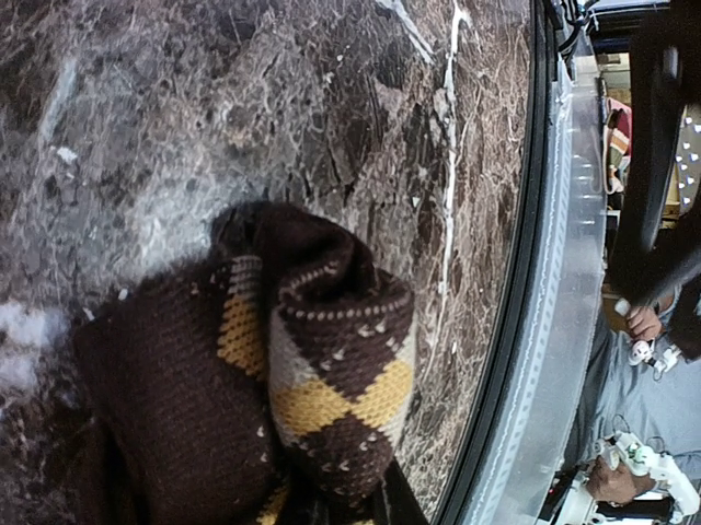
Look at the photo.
The depth of the surface at column 202, row 70 is 2.8 inches.
Of the surface at column 514, row 203 and the surface at column 141, row 482, the camera is farther from the surface at column 514, row 203.
The z-distance from the camera to the surface at column 255, row 73 is 3.1 inches.
The surface at column 593, row 230 sits 17.5 inches from the camera.
